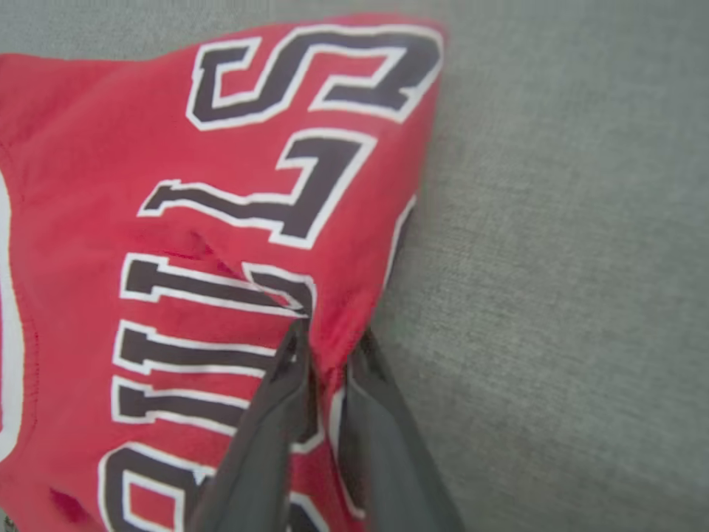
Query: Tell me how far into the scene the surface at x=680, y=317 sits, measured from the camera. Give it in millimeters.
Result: Roughly 91 mm
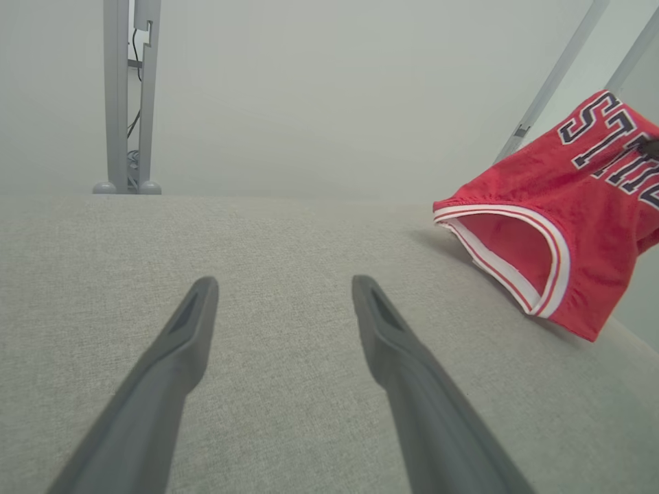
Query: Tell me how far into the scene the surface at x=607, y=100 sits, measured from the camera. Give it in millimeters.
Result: Roughly 366 mm
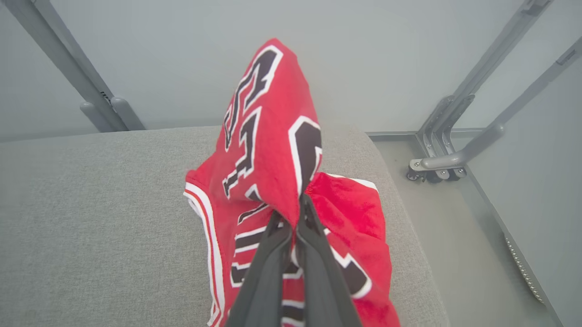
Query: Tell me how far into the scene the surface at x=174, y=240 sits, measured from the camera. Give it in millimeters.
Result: Roughly 277 mm
